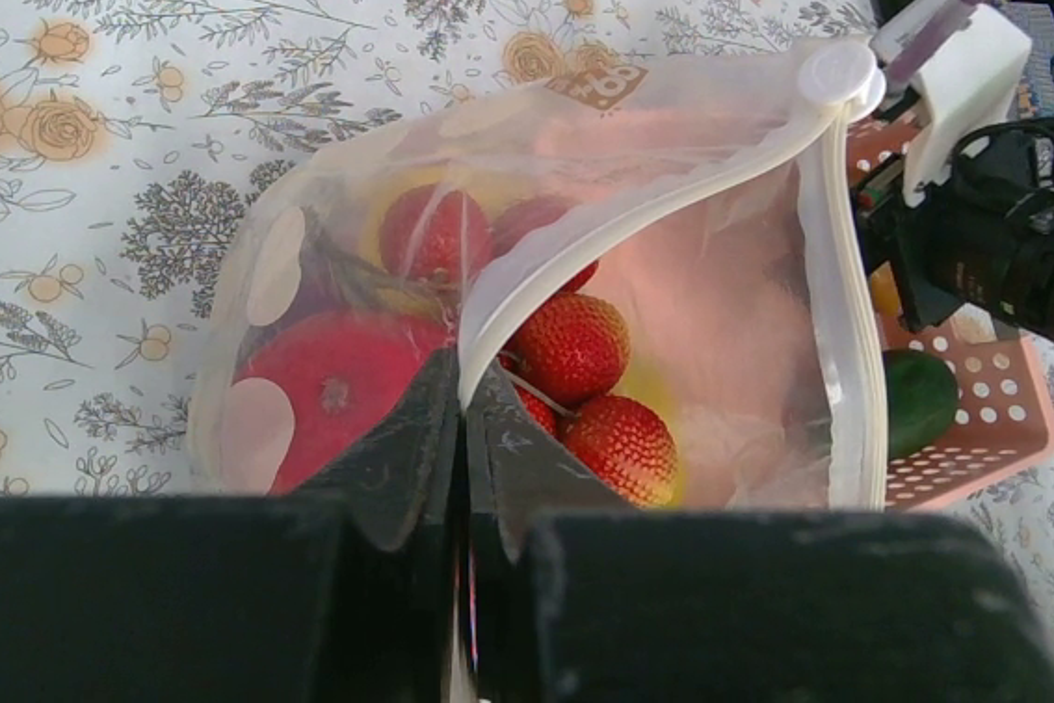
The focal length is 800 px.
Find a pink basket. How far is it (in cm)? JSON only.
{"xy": [999, 441], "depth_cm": 44.6}
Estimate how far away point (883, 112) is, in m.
0.32
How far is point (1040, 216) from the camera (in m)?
0.32
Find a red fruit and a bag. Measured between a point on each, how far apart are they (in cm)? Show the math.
Red fruit: pixel (616, 437), depth ≈ 24.4 cm
Bag: pixel (647, 205), depth ≈ 14.1 cm
Gap across the image ≈ 6.4 cm
Depth gap = 24.4 - 14.1 = 10.3 cm
Total distance = √(gap across the image² + depth gap²) = √(6.4² + 10.3²) = 12.1 cm
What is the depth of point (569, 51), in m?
0.45
